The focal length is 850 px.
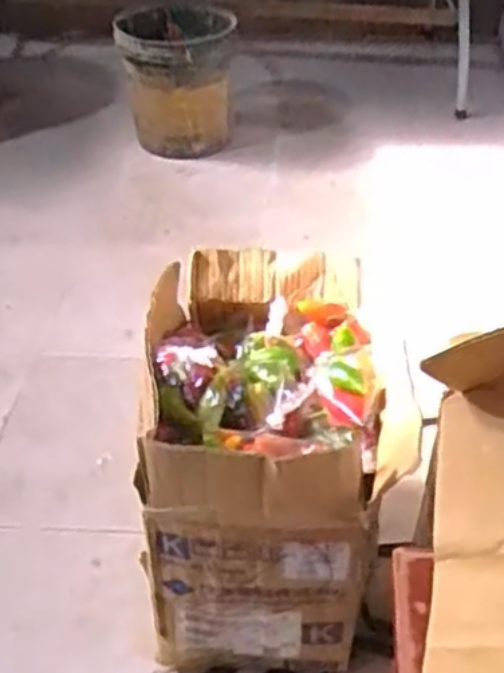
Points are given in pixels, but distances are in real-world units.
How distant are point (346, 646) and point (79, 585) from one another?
1.343ft

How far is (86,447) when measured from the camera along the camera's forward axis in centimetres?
151.8

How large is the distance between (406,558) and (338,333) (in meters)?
0.437

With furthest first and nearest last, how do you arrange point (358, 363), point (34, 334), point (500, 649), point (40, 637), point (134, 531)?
point (34, 334), point (134, 531), point (40, 637), point (358, 363), point (500, 649)

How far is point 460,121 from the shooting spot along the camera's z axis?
8.068 feet

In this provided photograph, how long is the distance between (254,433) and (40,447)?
710 millimetres

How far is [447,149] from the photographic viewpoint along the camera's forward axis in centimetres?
233.3

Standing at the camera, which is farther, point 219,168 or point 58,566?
point 219,168

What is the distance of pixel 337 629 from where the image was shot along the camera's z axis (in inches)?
41.85

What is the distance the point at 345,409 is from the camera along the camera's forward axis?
0.979 meters

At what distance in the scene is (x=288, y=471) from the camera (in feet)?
2.911

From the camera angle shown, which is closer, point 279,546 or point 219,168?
point 279,546

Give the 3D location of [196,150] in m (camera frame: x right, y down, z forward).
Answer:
(-0.155, -0.522, 2.389)

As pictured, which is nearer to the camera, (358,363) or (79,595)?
(358,363)

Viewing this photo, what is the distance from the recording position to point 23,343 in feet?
5.869

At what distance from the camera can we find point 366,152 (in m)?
2.353

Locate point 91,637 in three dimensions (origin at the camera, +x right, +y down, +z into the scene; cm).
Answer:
(-22.1, 41.7, 119.0)

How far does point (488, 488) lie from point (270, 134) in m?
2.133

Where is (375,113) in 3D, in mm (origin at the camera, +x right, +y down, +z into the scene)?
(380, -684, 2567)

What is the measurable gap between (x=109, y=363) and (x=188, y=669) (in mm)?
719

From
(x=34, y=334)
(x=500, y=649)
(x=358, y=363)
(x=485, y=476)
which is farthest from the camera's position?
(x=34, y=334)

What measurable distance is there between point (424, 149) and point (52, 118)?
1.245 meters

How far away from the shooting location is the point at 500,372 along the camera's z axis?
1.689 feet
